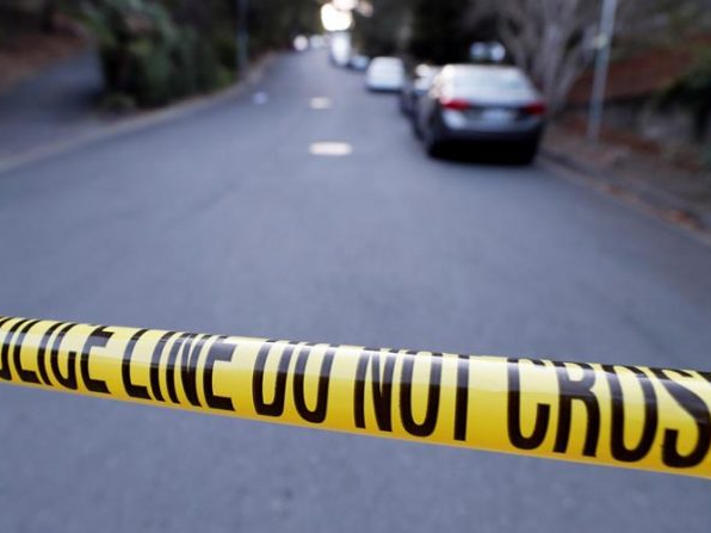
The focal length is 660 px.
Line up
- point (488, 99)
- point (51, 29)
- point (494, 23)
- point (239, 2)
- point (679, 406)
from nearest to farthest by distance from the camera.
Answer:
1. point (679, 406)
2. point (488, 99)
3. point (494, 23)
4. point (51, 29)
5. point (239, 2)

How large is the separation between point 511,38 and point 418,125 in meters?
4.63

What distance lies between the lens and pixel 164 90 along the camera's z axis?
70.9 feet

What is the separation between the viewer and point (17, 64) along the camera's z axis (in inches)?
970

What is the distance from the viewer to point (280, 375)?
1353 millimetres

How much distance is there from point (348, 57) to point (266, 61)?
23.3 feet

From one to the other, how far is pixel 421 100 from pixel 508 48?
8.52 m

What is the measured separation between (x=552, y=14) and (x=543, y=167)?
5.25m

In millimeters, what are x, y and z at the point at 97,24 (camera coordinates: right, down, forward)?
(-6686, -6267, 16647)

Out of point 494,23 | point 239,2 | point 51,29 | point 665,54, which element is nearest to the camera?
point 665,54

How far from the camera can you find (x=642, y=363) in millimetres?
3886

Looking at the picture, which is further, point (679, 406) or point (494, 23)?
point (494, 23)

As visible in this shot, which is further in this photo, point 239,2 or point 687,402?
point 239,2

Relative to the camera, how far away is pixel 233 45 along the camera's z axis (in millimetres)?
37358

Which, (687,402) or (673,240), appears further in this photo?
(673,240)

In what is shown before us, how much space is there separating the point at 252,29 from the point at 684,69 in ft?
123

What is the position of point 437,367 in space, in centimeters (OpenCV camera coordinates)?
(16, 20, 130)

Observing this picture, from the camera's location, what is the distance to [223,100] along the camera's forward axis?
26349 millimetres

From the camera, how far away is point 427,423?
129 centimetres

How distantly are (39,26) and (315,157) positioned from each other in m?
26.4

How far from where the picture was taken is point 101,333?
4.87 ft

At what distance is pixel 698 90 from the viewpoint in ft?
33.9

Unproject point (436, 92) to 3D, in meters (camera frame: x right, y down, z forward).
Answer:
(1.47, -3.19, 12.07)
